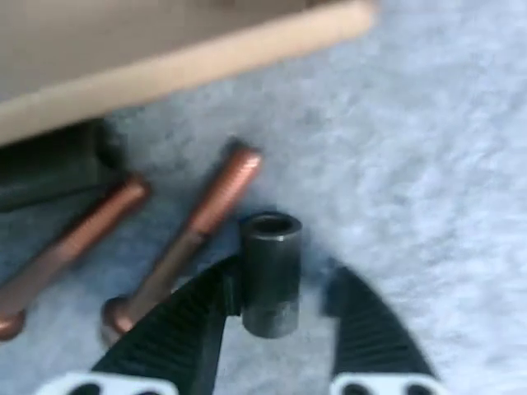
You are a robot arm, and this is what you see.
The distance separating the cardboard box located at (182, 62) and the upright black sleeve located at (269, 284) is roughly 2.8 inches.
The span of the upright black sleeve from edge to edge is 0.7 inches.
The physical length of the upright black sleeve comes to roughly 1.5 inches.
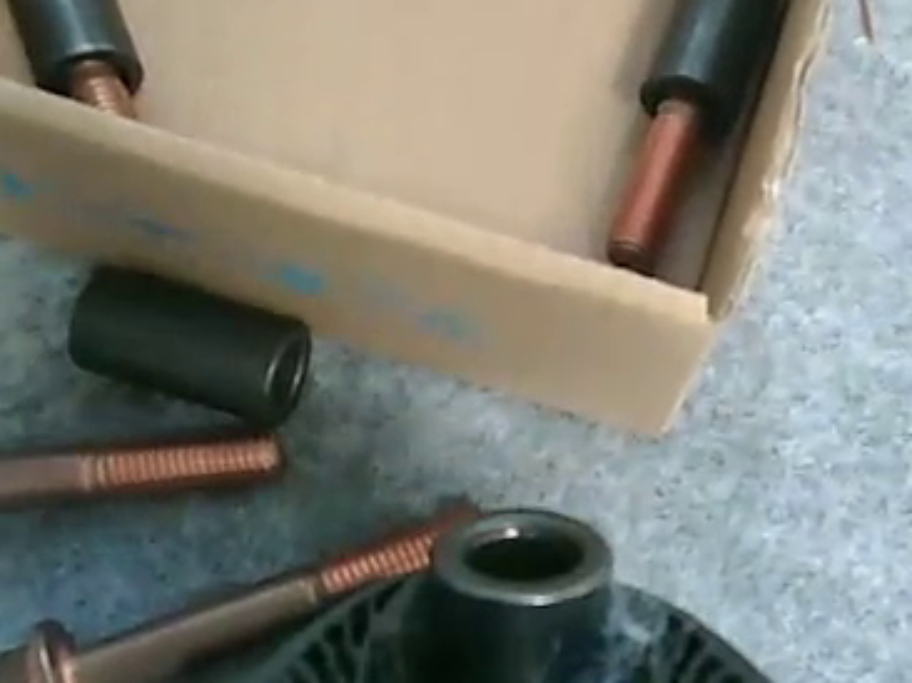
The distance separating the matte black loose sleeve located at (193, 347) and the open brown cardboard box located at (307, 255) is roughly 1.2 inches.
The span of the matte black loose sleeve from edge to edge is 0.7 inches.
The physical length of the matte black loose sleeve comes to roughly 1.5 inches.
